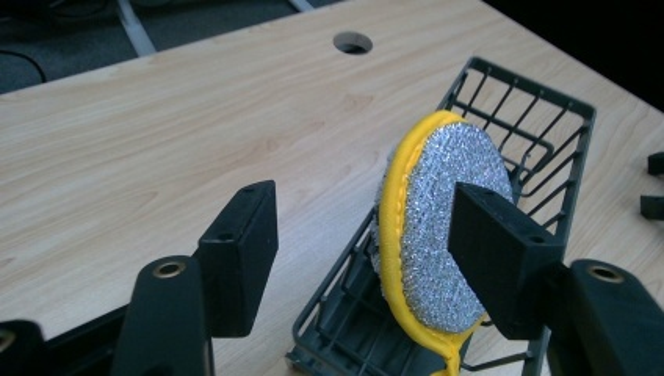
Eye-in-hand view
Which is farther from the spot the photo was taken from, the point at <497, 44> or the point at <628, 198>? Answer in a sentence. The farther one is the point at <497, 44>.
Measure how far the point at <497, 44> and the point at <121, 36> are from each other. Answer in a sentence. That's roughly 56.8 inches.
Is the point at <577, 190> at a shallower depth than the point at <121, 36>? yes
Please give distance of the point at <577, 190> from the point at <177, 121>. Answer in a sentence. The distance is about 12.4 inches.
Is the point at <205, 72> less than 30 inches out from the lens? yes
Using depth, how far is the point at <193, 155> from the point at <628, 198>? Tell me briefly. Just about 16.0 inches.
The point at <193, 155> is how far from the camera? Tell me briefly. 11.7 inches.
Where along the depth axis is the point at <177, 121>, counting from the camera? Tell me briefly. About 12.4 inches from the camera.
